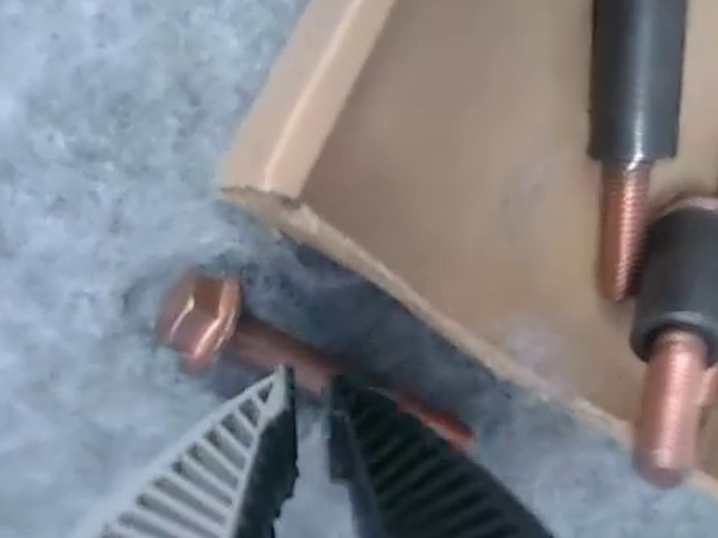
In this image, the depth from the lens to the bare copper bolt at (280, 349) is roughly 5.2 in.
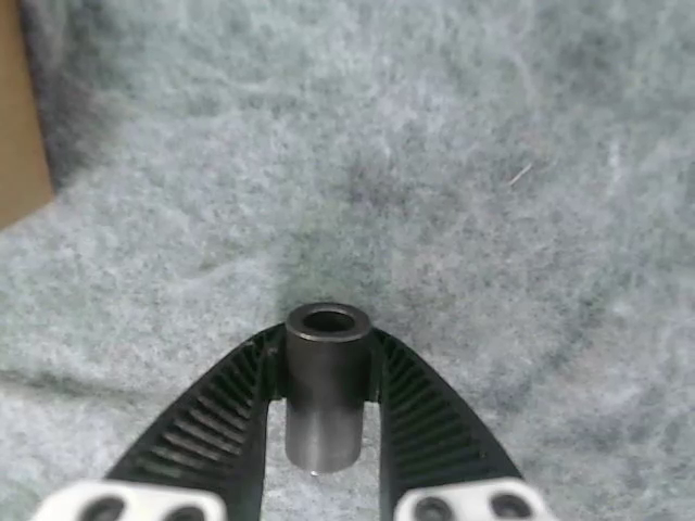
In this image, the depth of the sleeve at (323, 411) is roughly 4.2 in.
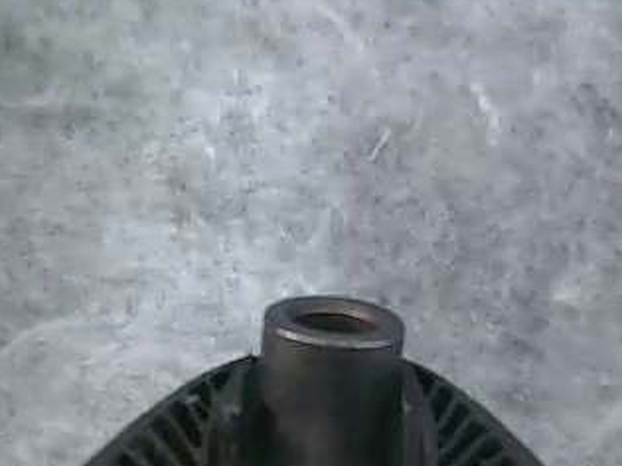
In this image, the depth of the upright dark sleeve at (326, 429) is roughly 4.5 in.
